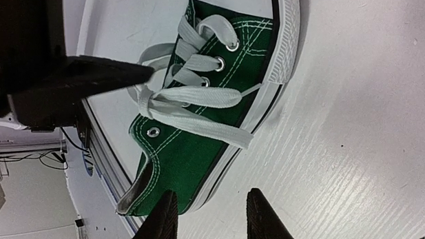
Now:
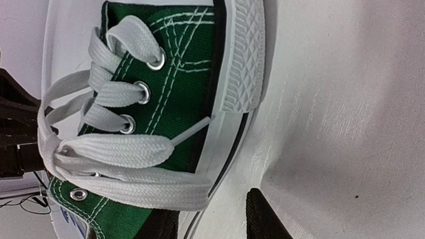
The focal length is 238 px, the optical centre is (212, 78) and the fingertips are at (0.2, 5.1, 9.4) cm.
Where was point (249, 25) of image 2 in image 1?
[291, 33]
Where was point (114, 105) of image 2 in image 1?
[199, 70]
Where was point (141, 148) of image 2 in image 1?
[224, 95]
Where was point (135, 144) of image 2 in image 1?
[220, 93]
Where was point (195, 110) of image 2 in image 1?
[253, 78]
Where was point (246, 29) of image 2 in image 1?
[289, 35]
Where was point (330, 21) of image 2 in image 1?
[338, 37]
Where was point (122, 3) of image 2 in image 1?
[209, 4]
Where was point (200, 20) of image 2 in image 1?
[264, 26]
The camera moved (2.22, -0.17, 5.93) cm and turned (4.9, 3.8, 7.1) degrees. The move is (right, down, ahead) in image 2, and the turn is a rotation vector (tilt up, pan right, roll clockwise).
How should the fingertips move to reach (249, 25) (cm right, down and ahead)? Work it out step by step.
In image 1: (291, 33)
Lens distortion: too large to triangulate
Depth ≈ 8.2 cm
Right of the camera = (x - centre x) * depth / focal length = (249 - 212) * 8.2 / 238 = 1.3 cm
Down from the camera = (y - centre y) * depth / focal length = (25 - 78) * 8.2 / 238 = -1.8 cm
Offset = (right, down, depth) - fingertips = (1.3, -1.8, 8.2) - (0.2, 5.1, 9.4) = (1.1, -6.9, -1.2) cm
Is that point where the fingertips would close? no
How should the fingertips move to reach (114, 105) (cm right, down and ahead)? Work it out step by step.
In image 1: (199, 70)
Lens distortion: too large to triangulate
Depth ≈ 9.2 cm
Right of the camera ≈ -4.0 cm
Down from the camera ≈ 1.1 cm
Offset = (right, down, depth) - fingertips = (-4.0, 1.1, 9.2) - (0.2, 5.1, 9.4) = (-4.2, -4.0, -0.2) cm
Is that point where the fingertips would close? no
